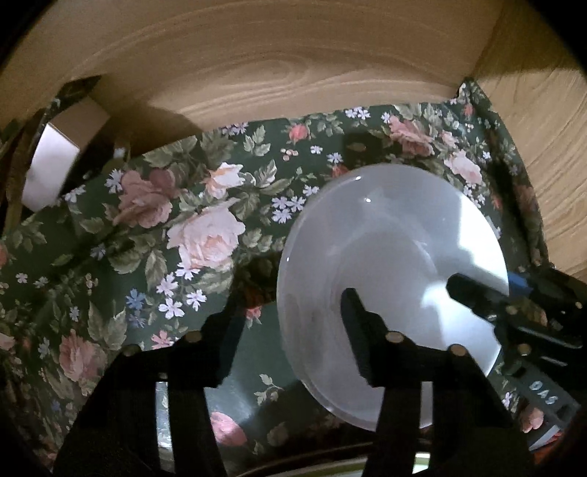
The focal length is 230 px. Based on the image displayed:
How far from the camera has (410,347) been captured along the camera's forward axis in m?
0.067

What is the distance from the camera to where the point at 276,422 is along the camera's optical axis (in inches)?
3.86

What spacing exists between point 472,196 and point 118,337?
1.092ft

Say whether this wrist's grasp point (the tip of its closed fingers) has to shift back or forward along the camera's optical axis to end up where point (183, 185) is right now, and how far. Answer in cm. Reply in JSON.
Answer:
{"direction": "forward", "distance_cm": 2.4}

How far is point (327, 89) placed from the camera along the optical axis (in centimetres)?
18.8

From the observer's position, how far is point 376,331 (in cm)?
7.9

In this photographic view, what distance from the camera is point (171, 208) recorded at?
0.493 ft

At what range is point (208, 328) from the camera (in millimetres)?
81

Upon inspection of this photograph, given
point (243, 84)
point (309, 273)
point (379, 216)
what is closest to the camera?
point (309, 273)

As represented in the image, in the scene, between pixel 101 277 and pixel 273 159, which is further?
pixel 273 159

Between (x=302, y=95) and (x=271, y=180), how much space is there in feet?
0.314

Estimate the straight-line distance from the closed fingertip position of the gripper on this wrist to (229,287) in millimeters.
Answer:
39

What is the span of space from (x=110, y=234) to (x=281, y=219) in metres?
0.129

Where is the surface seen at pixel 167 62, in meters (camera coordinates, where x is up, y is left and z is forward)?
(0.131, 0.095, 0.112)

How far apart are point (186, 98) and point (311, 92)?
11.6cm

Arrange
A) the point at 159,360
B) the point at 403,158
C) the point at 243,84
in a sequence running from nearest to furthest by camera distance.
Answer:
the point at 159,360, the point at 243,84, the point at 403,158

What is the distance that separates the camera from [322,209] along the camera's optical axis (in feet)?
0.374

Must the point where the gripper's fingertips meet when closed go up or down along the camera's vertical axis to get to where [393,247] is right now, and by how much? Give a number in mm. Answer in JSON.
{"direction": "up", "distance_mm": 28}

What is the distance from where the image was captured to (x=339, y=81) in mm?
183

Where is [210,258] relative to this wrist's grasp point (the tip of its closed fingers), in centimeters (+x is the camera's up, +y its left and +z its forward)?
(2.0, 5.3, 0.7)

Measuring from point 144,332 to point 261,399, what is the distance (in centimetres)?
8.5

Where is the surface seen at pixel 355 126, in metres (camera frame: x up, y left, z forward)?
(0.114, -0.065, 0.208)

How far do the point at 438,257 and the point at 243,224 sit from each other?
0.138 meters

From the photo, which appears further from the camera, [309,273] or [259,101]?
[259,101]

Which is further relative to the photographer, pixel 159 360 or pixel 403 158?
pixel 403 158

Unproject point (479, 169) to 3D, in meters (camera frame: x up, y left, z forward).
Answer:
(0.081, -0.227, 0.195)

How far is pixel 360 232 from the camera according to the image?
0.432 feet
